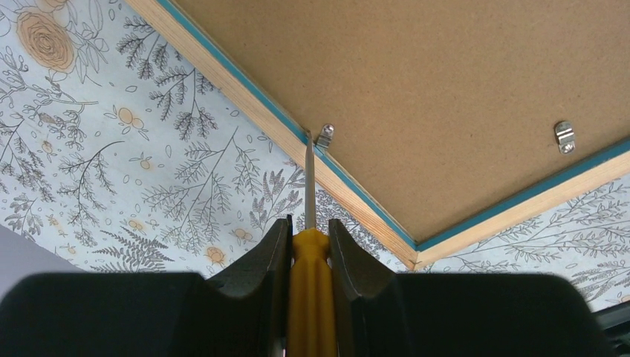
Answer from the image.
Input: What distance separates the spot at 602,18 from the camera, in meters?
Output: 0.152 meters
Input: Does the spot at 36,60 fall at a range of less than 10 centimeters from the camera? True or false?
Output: false
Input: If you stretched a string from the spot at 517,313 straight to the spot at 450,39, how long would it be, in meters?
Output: 0.169 meters
